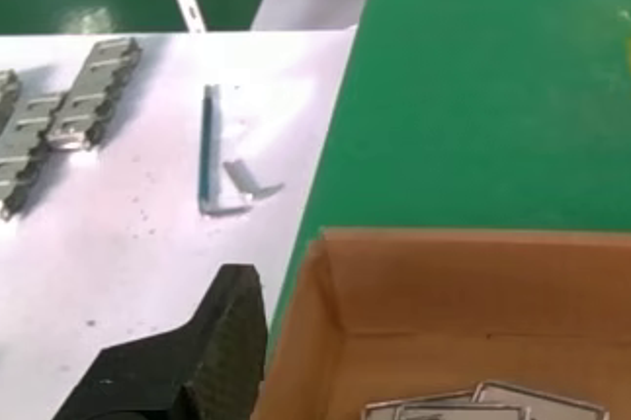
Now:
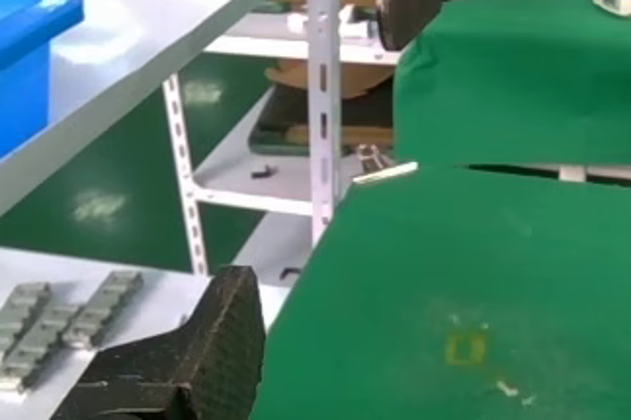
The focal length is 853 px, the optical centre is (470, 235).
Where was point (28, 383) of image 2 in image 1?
[14, 207]
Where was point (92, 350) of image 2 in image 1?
[93, 150]
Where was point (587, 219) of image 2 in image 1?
out of view
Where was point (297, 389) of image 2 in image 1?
[417, 150]
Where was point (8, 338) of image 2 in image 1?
out of view
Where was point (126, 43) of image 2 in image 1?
out of view
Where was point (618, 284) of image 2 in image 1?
out of view
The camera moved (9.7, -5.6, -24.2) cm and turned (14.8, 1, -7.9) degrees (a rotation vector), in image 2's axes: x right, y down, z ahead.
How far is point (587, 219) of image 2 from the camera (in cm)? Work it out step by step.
Match in image 1: out of view, so can't triangulate
Estimated depth ~ 85.3 cm
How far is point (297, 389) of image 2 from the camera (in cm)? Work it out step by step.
Match in image 1: (417, 150)
Lens distortion: small
With the camera's turn undone = (417, 150) rotated by (-14.8, -1, 7.9) degrees = (399, 363)
Shift in x = 399 - 297 = 102 px
Pixels from centre = 399 - 470 = -71 px
Depth = (focal length * move right - pixels from centre * move ahead) / shift = (853 * 9.7 - (-71) * (-24.2)) / 102 = (8274.1 - 1718.2) / 102 = 6555.9 / 102 = 64.3 cm
